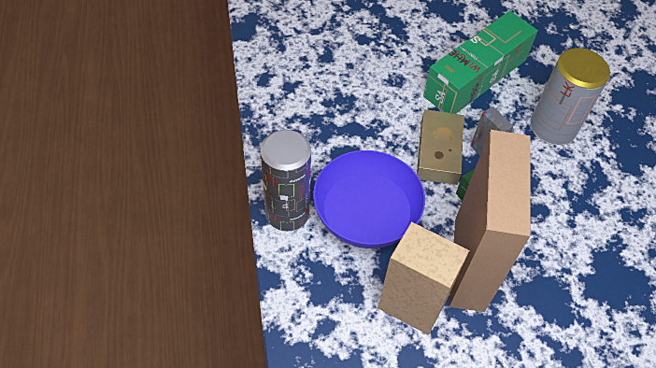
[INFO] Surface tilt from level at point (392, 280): 90 deg
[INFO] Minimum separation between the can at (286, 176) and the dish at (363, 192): 0.004 meters
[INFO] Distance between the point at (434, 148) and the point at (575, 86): 0.186 meters
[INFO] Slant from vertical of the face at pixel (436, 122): 89 deg
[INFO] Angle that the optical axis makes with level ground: 56 deg
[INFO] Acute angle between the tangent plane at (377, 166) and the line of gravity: 27 deg
